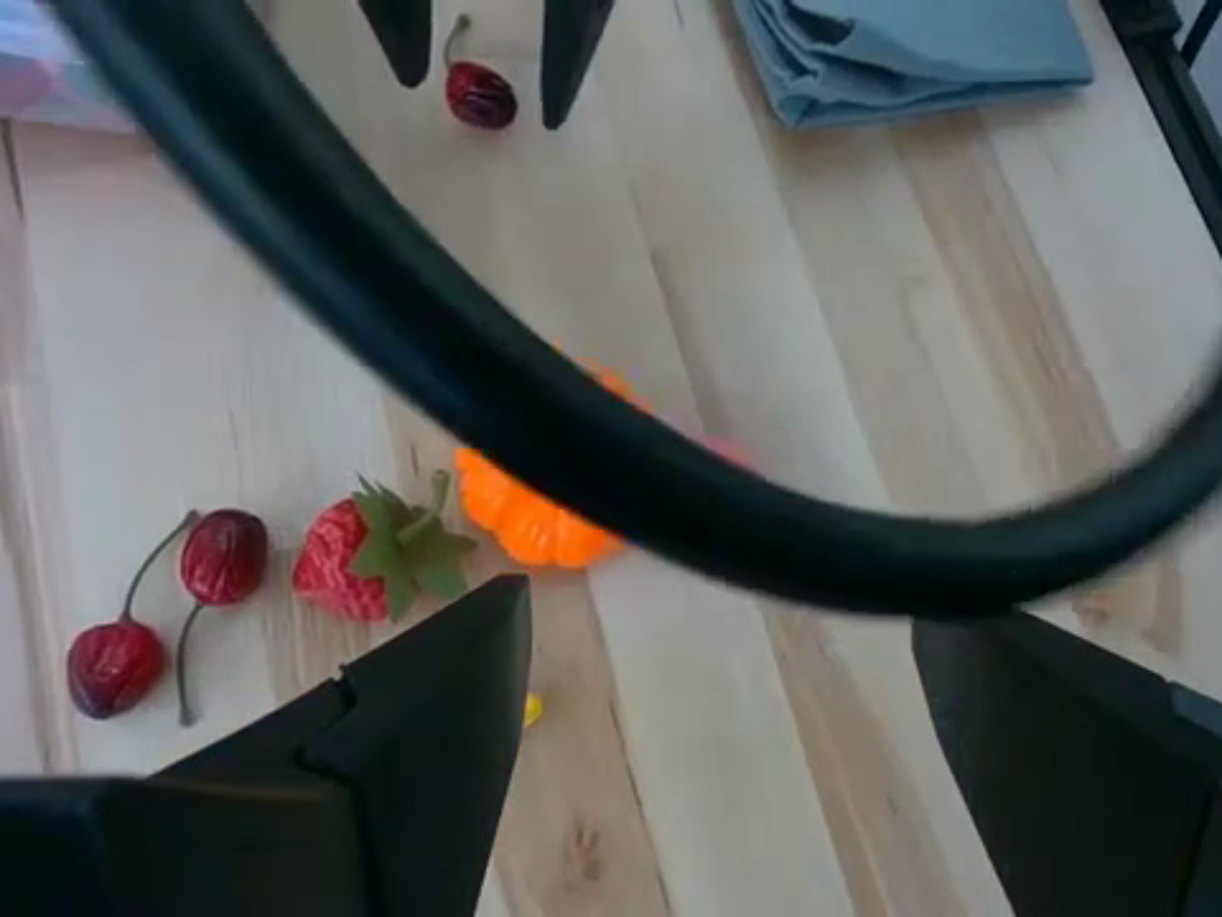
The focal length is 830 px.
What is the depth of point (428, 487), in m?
0.230
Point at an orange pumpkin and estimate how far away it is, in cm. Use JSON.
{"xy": [546, 536], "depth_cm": 19.9}
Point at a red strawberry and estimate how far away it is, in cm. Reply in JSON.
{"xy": [329, 587], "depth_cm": 20.1}
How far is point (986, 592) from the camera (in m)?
0.061
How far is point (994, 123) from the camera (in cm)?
27.7
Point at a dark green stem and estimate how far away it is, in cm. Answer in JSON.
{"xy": [189, 520], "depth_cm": 22.2}
